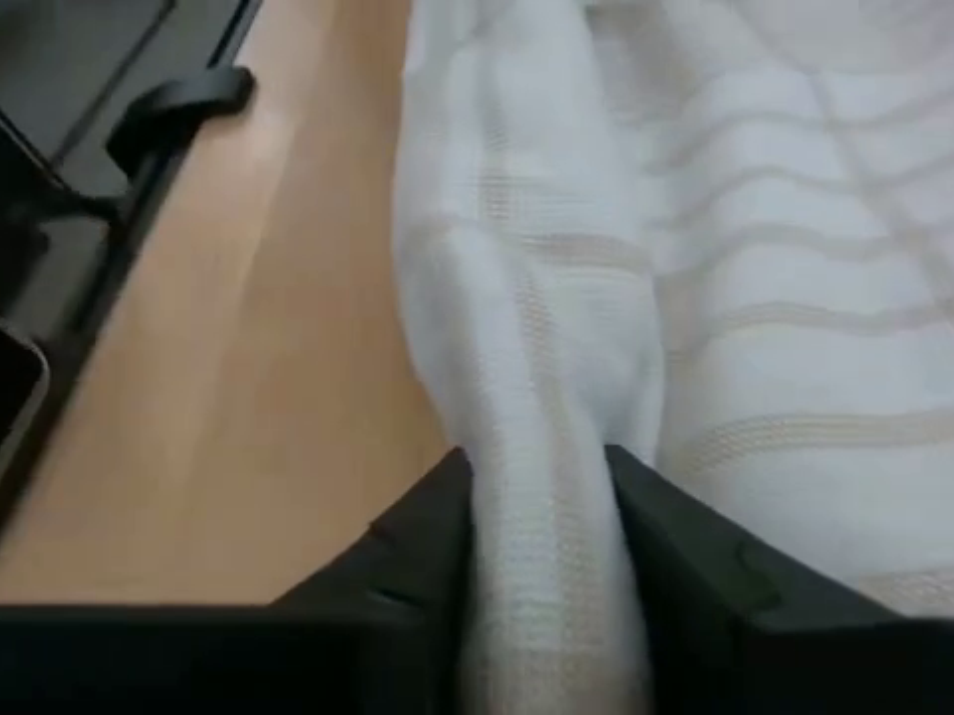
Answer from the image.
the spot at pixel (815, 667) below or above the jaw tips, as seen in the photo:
below
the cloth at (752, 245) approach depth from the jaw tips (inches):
2.1
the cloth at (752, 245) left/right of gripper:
right
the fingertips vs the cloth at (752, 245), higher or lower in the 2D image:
lower
